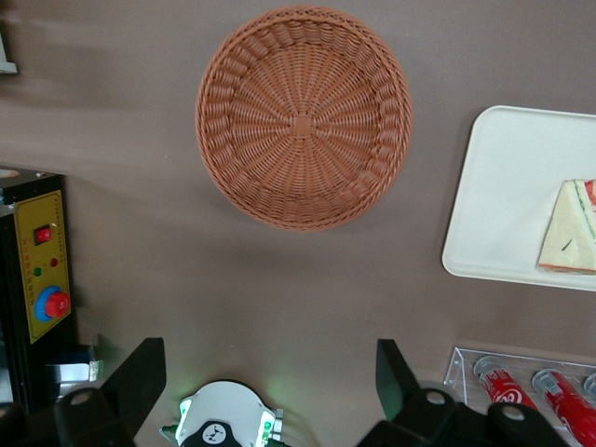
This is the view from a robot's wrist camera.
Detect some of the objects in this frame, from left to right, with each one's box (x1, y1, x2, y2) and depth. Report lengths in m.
1. black yellow control box: [0, 166, 76, 411]; 0.564 m
2. brown wicker basket: [196, 7, 412, 231]; 0.522 m
3. white rectangular tray: [442, 106, 596, 291]; 0.533 m
4. red soda can: [473, 356, 536, 410]; 0.593 m
5. red soda can: [532, 369, 596, 447]; 0.556 m

